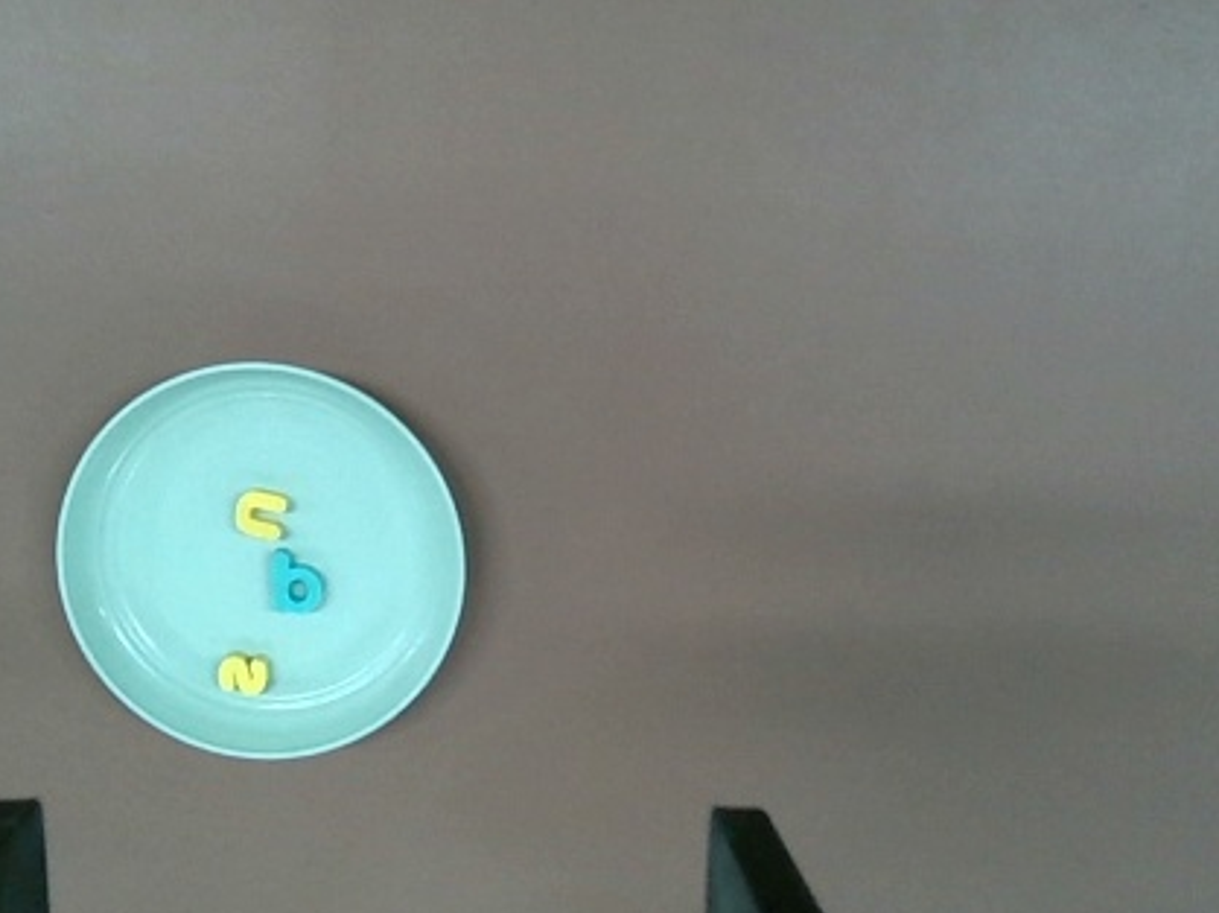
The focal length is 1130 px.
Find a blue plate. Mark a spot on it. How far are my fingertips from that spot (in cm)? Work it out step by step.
Where the fingertips would meet: pixel (387, 832), depth ~ 16.4 cm
Blue plate: pixel (269, 622), depth ~ 57.1 cm
Forward = object depth - fingertip depth = 57.1 - 16.4 = 40.7 cm
Right of the fingertips ~ -8.6 cm
Down from the fingertips ~ 4.2 cm
Straight-line distance = sqrt(forward**2 + right**2 + down**2) = sqrt(40.7**2 + (-8.6)**2 + 4.2**2) = 41.8 cm
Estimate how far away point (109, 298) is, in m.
0.552
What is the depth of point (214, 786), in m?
0.594
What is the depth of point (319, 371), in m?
0.556
